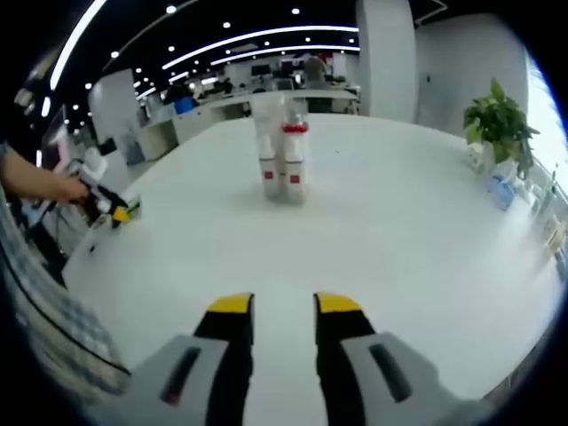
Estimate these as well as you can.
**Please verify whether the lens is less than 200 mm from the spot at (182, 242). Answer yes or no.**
no

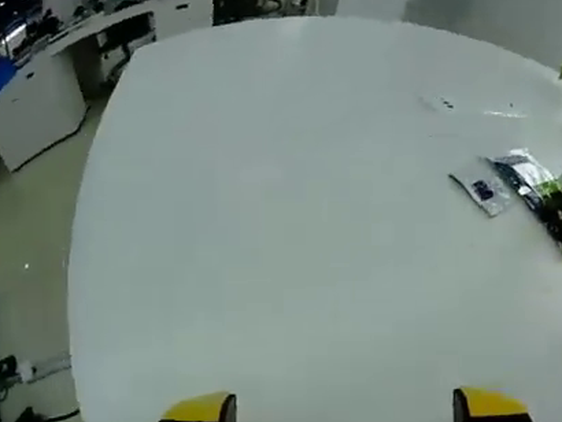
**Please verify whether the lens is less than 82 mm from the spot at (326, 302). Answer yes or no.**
no

